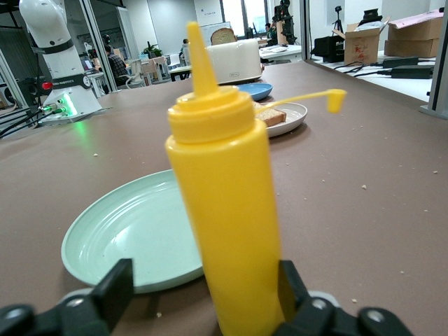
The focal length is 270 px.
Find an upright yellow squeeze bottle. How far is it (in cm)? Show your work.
Position in the image: (220, 211)
Opposite edges: (178, 185), (271, 174)
Apparent size = sqrt((271 - 178)^2 + (185 - 174)^2) = 94 px
Real size ≈ 4.2 cm
Distance from the camera = focal length * real size / apparent size = 270 * 4.2 / 94 = 12.1 cm
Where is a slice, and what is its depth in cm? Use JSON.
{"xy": [269, 116], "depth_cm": 53.9}
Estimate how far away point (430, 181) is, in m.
0.296
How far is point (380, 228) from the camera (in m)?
0.243
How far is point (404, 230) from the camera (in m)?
0.236
